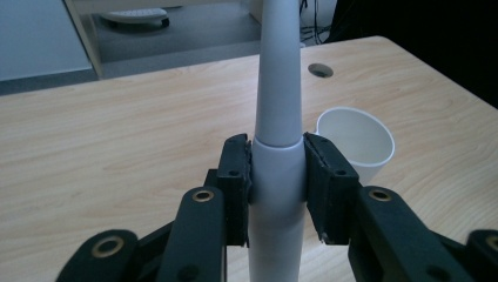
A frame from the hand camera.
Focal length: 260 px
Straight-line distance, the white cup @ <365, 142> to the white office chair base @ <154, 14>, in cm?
181.7 cm

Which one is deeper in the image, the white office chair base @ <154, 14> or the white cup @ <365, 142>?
the white office chair base

